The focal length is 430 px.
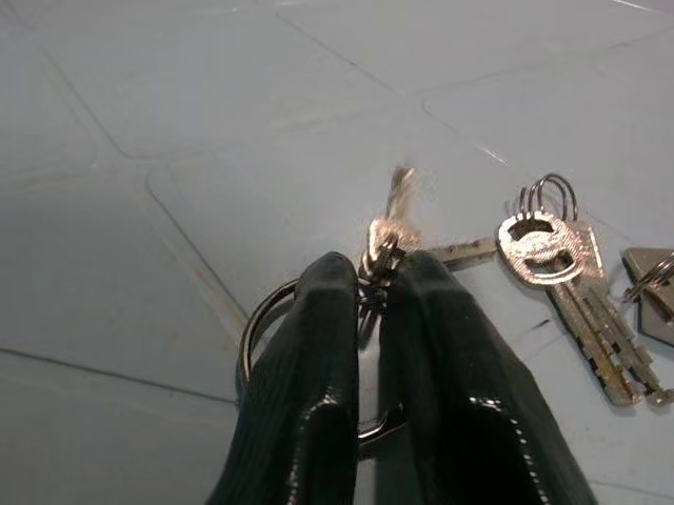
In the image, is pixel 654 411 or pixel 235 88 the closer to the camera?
pixel 654 411

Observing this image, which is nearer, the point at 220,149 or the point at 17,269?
the point at 17,269

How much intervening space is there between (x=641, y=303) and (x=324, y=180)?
0.097 metres

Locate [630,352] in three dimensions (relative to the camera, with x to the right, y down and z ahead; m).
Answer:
(0.072, 0.026, 0.104)

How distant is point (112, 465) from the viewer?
7.9 cm

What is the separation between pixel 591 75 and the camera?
20.7 centimetres

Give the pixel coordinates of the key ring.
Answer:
[262,316]

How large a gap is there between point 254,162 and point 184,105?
0.134 ft

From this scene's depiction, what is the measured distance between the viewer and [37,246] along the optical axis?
0.109 meters

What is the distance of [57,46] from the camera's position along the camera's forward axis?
0.171 m

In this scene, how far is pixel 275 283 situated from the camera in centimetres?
11.0

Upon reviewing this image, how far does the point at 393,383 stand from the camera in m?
0.099

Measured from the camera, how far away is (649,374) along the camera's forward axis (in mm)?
102

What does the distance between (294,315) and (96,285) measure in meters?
0.058

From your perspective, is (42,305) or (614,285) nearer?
(42,305)

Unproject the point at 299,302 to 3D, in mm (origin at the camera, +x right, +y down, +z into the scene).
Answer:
(-7, 10, 80)

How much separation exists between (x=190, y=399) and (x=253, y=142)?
90 mm

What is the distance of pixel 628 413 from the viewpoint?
98 mm
